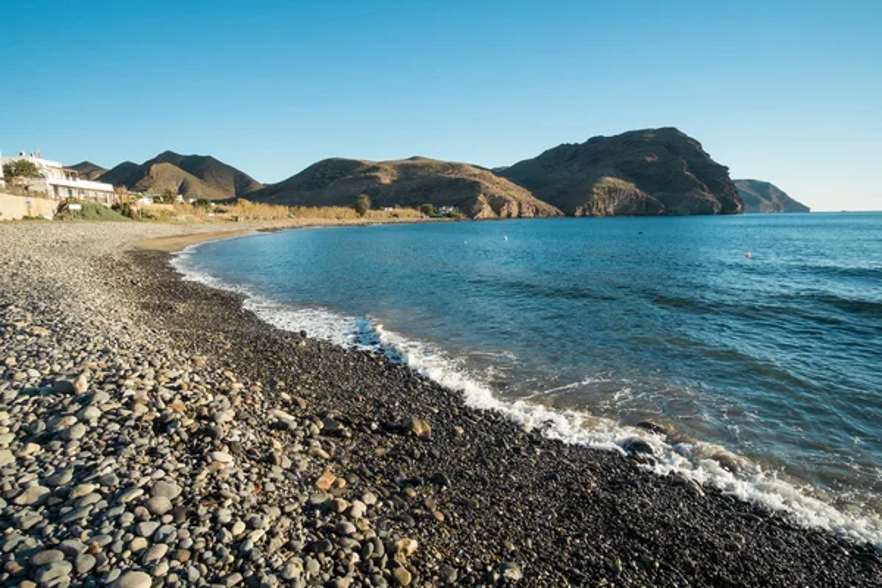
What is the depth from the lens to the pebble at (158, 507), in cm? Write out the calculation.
Edge pixels: (145, 505), (171, 505)
Actual size across the line of sight ≈ 30.5 cm
Apparent size = 171 − 145 = 26 px
Focal length ≈ 440 px
Distance from the camera = focal length × actual size ÷ apparent size = 440 × 30.5 ÷ 26 = 516.2 cm
